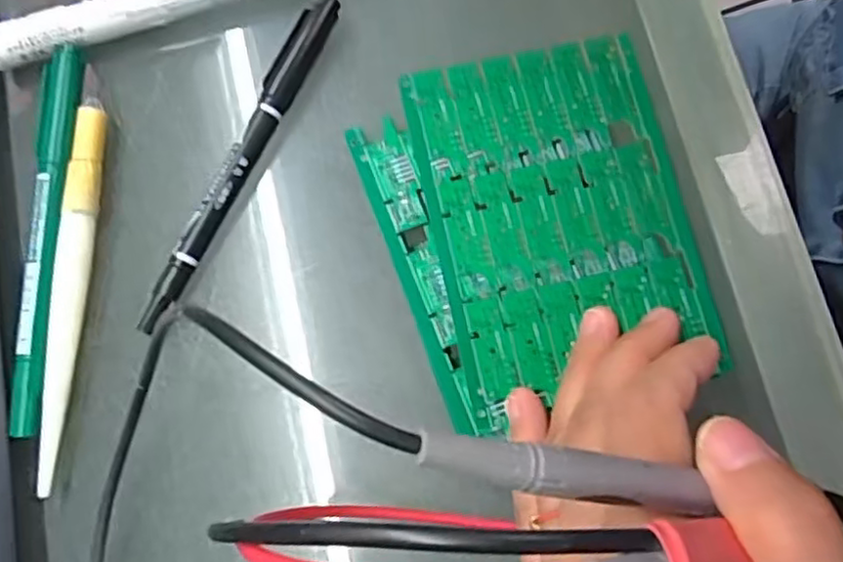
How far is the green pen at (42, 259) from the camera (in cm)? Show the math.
Opposite edges: (66, 44), (22, 439)
True size across the view ≈ 13.9 cm
Size in pixels = √((66 - 22)² + (439 - 44)²) = 397 px
Focal length ≈ 670 px
Depth = focal length · true size / size in pixels = 670 · 13.9 / 397 = 23.5 cm
